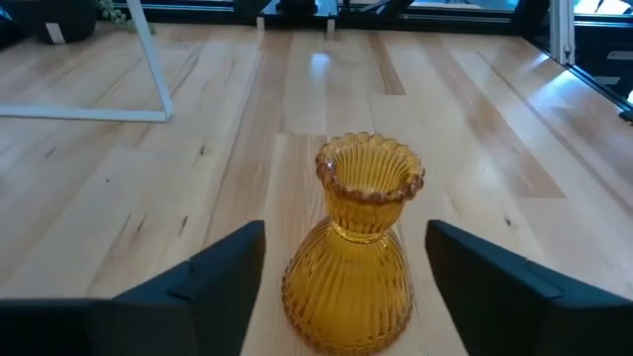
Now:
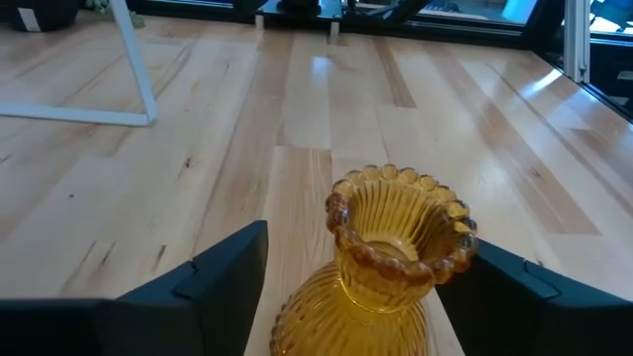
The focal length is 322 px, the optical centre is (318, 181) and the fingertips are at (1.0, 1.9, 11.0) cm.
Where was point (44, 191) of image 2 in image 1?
[83, 178]
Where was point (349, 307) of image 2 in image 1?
[340, 243]
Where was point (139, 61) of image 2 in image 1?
[156, 64]
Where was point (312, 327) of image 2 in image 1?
[308, 271]
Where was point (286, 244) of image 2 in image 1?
[287, 214]
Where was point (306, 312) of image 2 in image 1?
[304, 264]
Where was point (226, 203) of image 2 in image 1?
[236, 182]
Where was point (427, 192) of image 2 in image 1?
[392, 150]
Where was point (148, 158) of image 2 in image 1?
[168, 148]
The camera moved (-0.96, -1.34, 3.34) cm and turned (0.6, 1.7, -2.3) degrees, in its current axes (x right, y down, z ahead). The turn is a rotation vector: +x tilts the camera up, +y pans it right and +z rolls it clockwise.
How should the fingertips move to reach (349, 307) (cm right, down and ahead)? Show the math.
In image 1: (340, 243)
Lens distortion: small
Without the rotation = (340, 243) rotated by (-0.6, -1.7, 2.3) degrees = (328, 247)
Shift in y = 247 − 307 = -60 px
Pixels from centre = 247 − 181 = 66 px
Depth = (focal length × move down − pixels from centre × move ahead) / shift = (322 × (-1.34) − 66 × 3.34) / (-60) = (-431.48 − 220.44) / (-60) = -651.92 / (-60) = 10.9 cm
Right of the camera = (x − centre x) × depth / focal length = (349 − 318) × 10.9 / 322 = 1.0 cm
Down from the camera = (y − centre y) × depth / focal length = (307 − 181) × 10.9 / 322 = 4.3 cm
From the fingertips = (right, down, depth) − fingertips = (1.0, 4.3, 10.9) − (1.0, 1.9, 11.0) = (0.0, 2.4, -0.1) cm
Would closing now pinch that exact spot? no
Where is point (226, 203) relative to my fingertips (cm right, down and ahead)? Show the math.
In image 1: (236, 182)
Lens distortion: small
Without the rotation = (236, 182) rotated by (-0.6, -1.7, 2.3) degrees = (226, 182)
Shift in y = 182 − 203 = -21 px
Pixels from centre = 182 − 181 = 1 px
Depth = (focal length × move down − pixels from centre × move ahead) / shift = (322 × (-1.34) − 1 × 3.34) / (-21) = (-431.48 − 3.34) / (-21) = -434.82 / (-21) = 20.7 cm
Right of the camera = (x − centre x) × depth / focal length = (226 − 318) × 20.7 / 322 = -5.9 cm
Down from the camera = (y − centre y) × depth / focal length = (203 − 181) × 20.7 / 322 = 1.4 cm
From the fingertips = (right, down, depth) − fingertips = (-5.9, 1.4, 20.7) − (1.0, 1.9, 11.0) = (-6.9, -0.5, 9.7) cm
Would closing now pinch that exact spot? no
